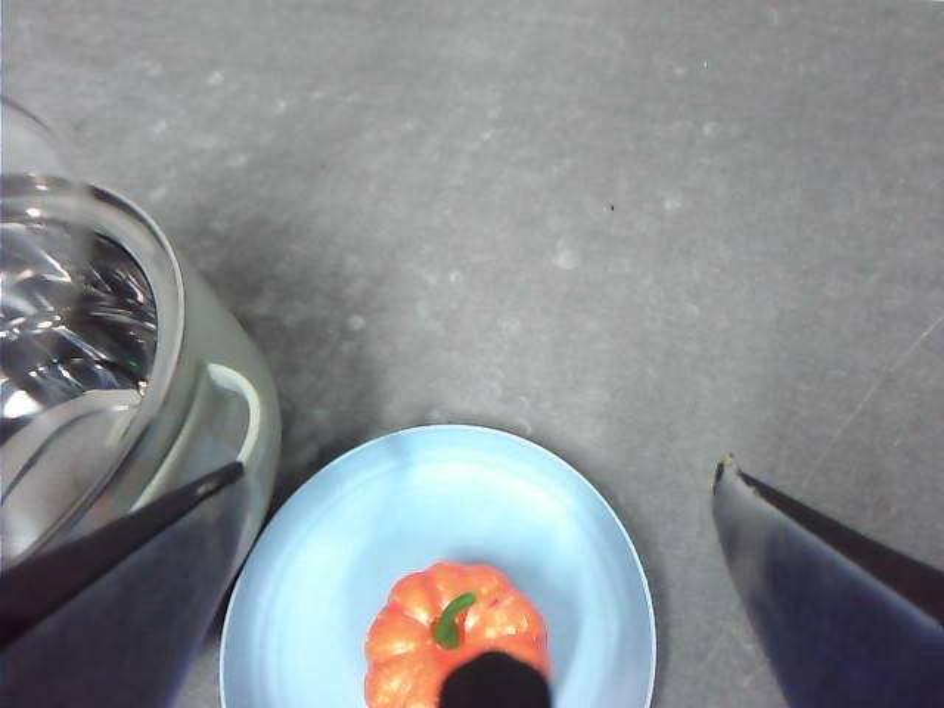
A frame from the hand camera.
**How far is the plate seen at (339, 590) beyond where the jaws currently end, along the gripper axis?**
0.16 m.

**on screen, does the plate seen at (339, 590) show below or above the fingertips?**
Below.

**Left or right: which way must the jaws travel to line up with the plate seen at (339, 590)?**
Left.

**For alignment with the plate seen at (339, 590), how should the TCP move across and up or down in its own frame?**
Left: 0.07 m; down: 0.17 m.

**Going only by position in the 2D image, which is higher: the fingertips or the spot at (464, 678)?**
The fingertips.

